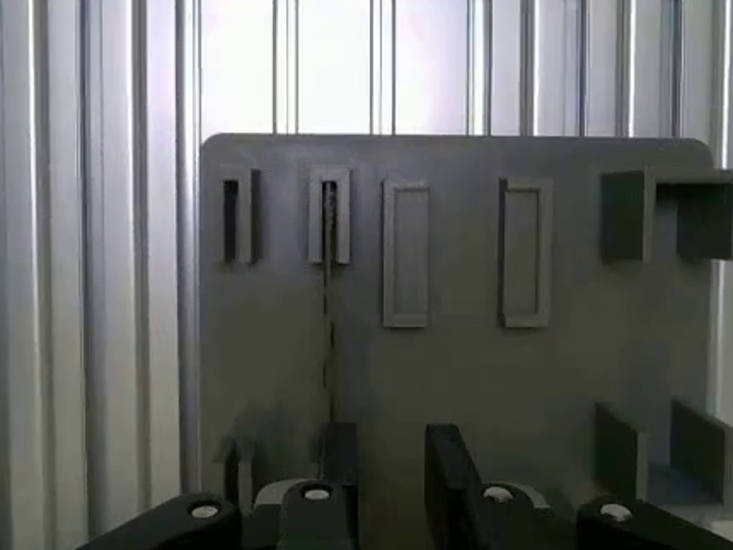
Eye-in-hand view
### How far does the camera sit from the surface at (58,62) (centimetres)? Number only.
26.4

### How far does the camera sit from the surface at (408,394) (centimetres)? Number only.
27.4

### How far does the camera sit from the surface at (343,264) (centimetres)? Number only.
26.8

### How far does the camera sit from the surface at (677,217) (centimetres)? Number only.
27.5

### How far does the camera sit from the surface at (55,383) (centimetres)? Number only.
27.4

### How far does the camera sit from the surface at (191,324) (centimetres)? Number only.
27.7

